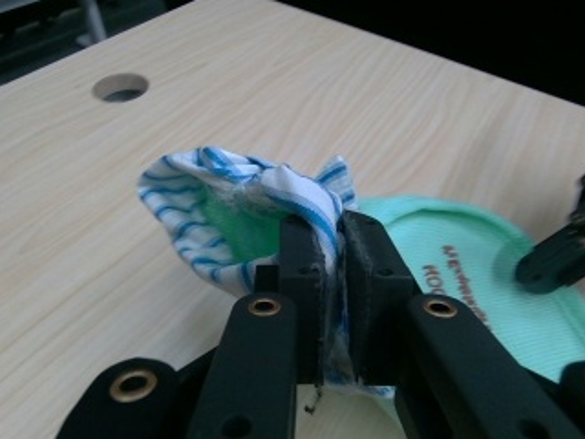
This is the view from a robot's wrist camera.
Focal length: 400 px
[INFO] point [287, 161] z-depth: 12.2 inches.
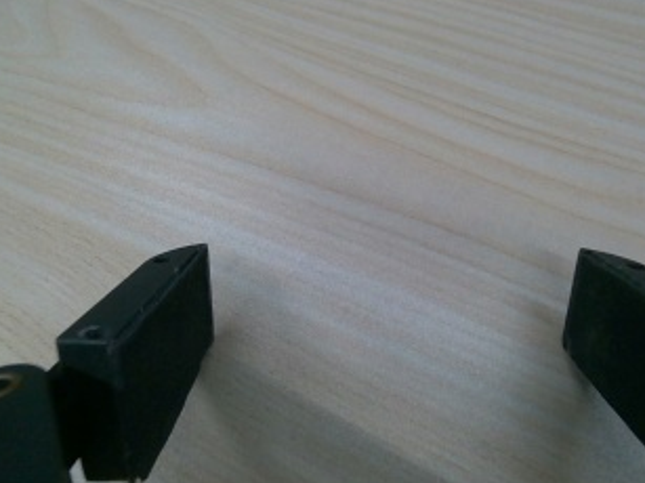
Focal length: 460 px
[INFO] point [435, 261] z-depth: 4.4 inches.
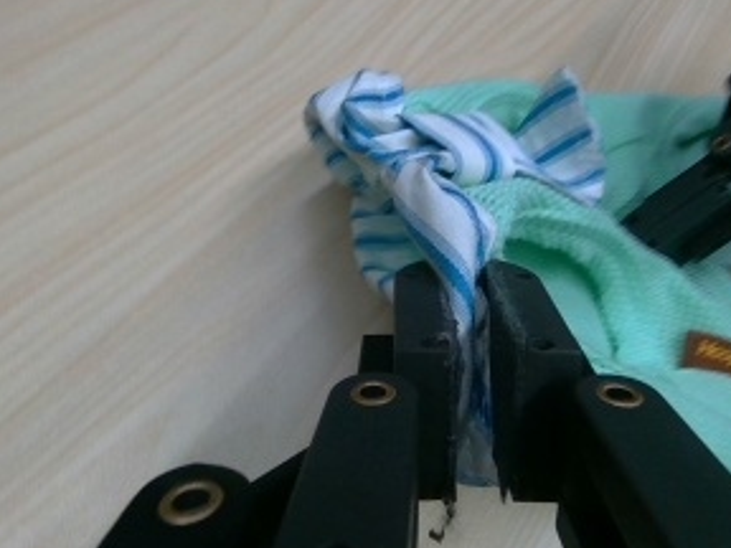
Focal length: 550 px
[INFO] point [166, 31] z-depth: 9.5 inches.
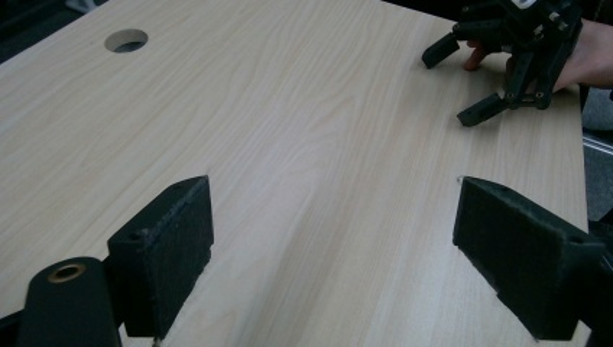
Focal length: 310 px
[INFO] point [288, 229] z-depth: 9.9 inches.
